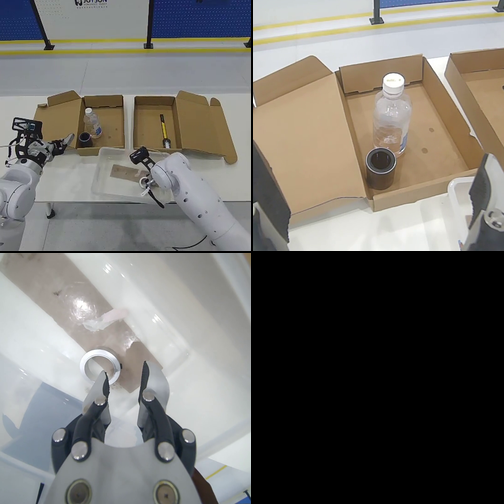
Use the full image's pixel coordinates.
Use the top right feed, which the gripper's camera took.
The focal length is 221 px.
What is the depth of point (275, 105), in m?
0.50
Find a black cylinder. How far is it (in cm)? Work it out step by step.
Location: (381, 167)
Opposite edges: (366, 169), (395, 169)
Size in pixels = 395 − 366 = 29 px
True size ≈ 4.7 cm
Depth = focal length × true size ÷ size in pixels = 221 × 4.7 ÷ 29 = 35.8 cm
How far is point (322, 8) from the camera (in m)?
2.18
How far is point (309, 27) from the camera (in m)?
2.25
